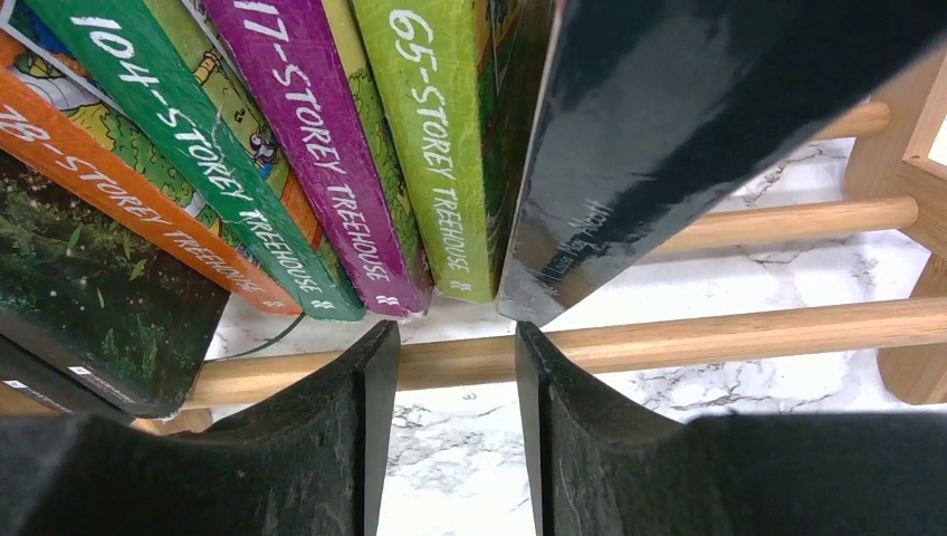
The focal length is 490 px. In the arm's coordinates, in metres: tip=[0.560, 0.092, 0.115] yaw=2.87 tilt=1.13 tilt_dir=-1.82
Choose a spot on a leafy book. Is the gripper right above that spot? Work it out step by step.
Leafy book: pixel (109, 309)
Spot straight below the gripper: (457, 334)
Gap right in the picture ≈ -0.085 m
Gap up in the picture ≈ 0.002 m
Picture right, in the arm's axes = (cos(yaw), sin(yaw)) = (cos(2.87), sin(2.87)) = (-0.963, 0.268)
Picture up, in the arm's axes = (-sin(yaw), cos(yaw)) = (-0.268, -0.963)
Move = gap right × picture right + gap up × picture up = -0.085 × (-0.963, 0.268) + 0.002 × (-0.268, -0.963) = (0.081, -0.025) m
Target = tip + move = (0.560, 0.092) + (0.081, -0.025) = (0.641, 0.067) m
Distance to move = √(0.081² + (-0.025)²) = 0.085 m
Lined up (within 0.02 m)? 0.085 ≥ 0.02, so no
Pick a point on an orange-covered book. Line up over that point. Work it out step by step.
Orange-covered book: pixel (47, 136)
Spot straight below the gripper: (457, 334)
Gap right in the picture ≈ -0.069 m
Gap up in the picture ≈ 0.028 m
Picture right, in the arm's axes = (cos(yaw), sin(yaw)) = (cos(2.87), sin(2.87)) = (-0.963, 0.268)
Picture up, in the arm's axes = (-sin(yaw), cos(yaw)) = (-0.268, -0.963)
Move = gap right × picture right + gap up × picture up = -0.069 × (-0.963, 0.268) + 0.028 × (-0.268, -0.963) = (0.059, -0.045) m
Target = tip + move = (0.560, 0.092) + (0.059, -0.045) = (0.619, 0.047) m
Distance to move = √(0.059² + (-0.045)²) = 0.074 m
Lined up already (within 0.02 m)? 0.074 ≥ 0.02, so no
